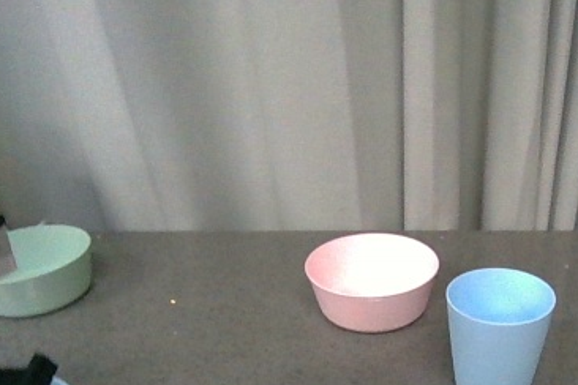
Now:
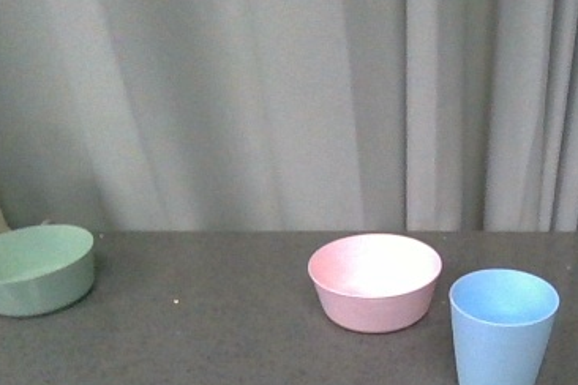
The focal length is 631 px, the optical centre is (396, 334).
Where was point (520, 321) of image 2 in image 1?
[517, 320]
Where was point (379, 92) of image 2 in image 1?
[376, 91]
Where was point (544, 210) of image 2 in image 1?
[541, 209]
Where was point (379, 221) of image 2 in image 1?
[377, 221]
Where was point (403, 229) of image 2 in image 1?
[401, 228]
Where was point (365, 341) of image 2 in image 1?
[362, 341]
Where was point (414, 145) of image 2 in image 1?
[411, 145]
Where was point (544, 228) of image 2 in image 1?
[541, 226]
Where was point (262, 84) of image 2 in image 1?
[259, 84]
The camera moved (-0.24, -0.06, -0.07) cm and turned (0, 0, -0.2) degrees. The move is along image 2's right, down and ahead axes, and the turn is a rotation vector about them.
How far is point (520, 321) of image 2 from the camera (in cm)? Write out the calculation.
In image 1: (517, 320)
Lens distortion: small
Corrected for the turn = (517, 320) rotated by (0, 0, 0.2) degrees = (517, 320)
Parallax in x = 517 − 520 = -3 px, too small to triangulate
Depth by eye ≈ 47.8 cm
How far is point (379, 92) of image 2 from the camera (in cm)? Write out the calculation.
In image 1: (376, 91)
Lens distortion: small
Corrected for the turn = (376, 91) rotated by (0, 0, 0.2) degrees = (377, 91)
Parallax in x = 377 − 379 = -2 px, too small to triangulate
Depth by eye ≈ 65.2 cm
